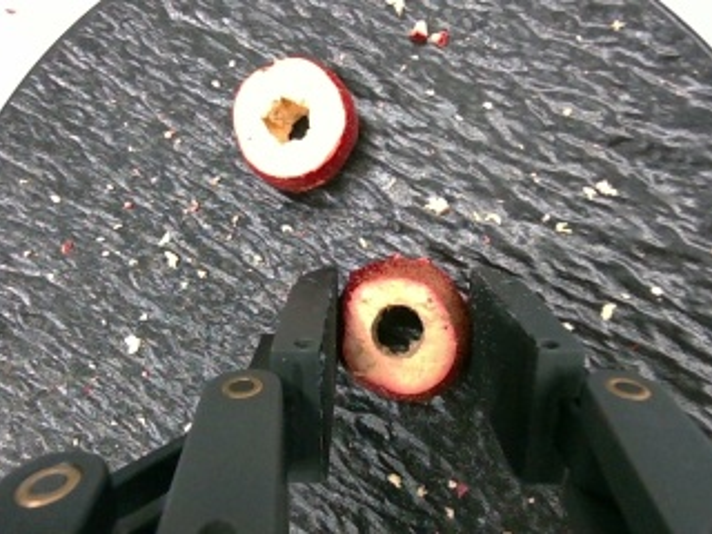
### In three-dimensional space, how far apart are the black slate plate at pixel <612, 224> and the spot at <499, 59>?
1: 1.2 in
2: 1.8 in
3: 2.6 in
2

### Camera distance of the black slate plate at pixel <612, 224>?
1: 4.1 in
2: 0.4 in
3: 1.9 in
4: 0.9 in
1

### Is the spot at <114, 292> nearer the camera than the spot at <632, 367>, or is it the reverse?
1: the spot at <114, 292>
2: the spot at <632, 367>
2

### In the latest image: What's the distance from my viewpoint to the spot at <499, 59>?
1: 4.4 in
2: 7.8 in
1

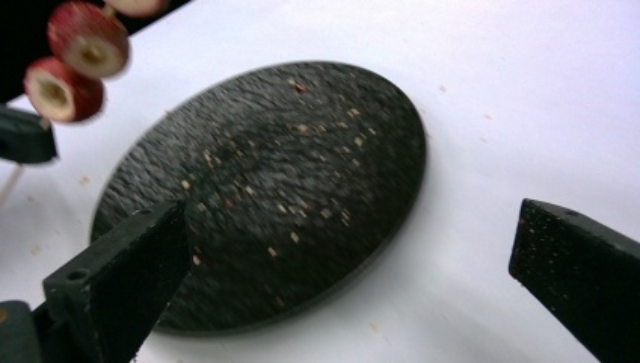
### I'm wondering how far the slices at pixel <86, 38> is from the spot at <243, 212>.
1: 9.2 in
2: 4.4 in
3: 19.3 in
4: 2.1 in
2

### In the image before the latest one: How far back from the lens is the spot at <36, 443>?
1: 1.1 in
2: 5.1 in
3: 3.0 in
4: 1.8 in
2

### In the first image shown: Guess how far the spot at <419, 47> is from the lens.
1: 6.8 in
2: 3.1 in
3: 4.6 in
3

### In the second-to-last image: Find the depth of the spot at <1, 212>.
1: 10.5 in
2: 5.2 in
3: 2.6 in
2

